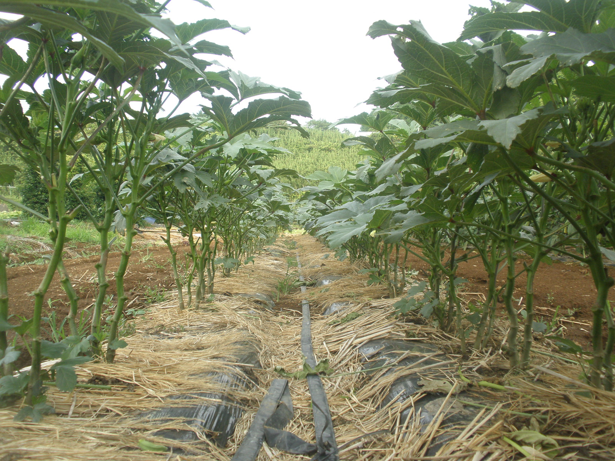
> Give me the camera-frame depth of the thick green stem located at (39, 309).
Approximately 83.3 centimetres
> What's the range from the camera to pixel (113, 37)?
Approximately 88.5 centimetres
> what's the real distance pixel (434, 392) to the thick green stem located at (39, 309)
Approximately 92.6 centimetres
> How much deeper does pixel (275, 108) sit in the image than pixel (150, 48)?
Approximately 19.6 centimetres
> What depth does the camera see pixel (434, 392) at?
Approximately 99.9 centimetres
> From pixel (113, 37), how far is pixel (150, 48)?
Approximately 8.5 centimetres
